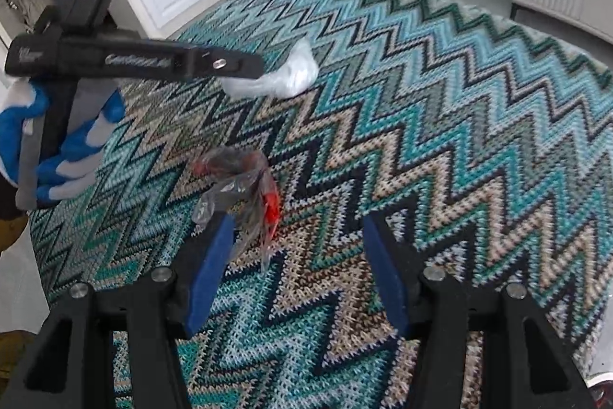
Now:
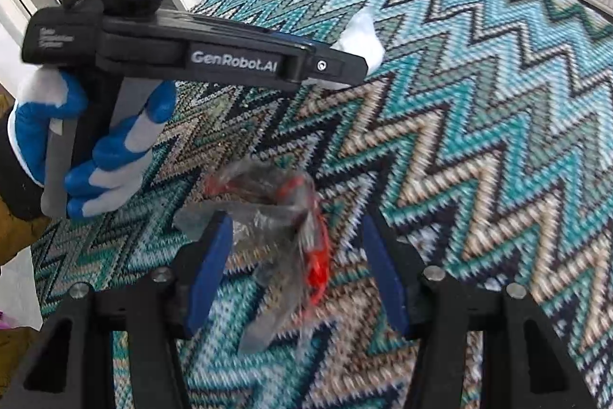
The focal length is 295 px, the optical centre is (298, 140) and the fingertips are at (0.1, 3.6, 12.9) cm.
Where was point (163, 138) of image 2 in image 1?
[153, 145]
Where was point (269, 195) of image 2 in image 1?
[238, 170]
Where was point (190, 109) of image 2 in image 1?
[174, 122]
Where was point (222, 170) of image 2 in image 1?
[202, 156]
